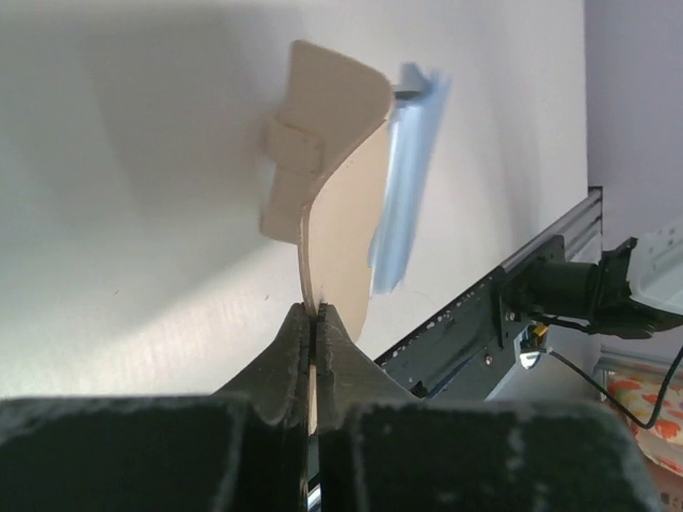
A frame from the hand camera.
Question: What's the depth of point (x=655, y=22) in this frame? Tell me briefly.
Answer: I'd estimate 0.641 m.

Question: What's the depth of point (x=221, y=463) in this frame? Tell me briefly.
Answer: I'd estimate 0.031 m.

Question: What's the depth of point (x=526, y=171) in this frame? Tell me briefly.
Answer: I'd estimate 0.527 m.

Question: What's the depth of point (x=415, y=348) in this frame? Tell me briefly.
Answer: I'd estimate 0.376 m.

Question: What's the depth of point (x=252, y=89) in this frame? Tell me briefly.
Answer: I'd estimate 0.241 m.

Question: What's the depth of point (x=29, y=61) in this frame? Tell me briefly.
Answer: I'd estimate 0.164 m.

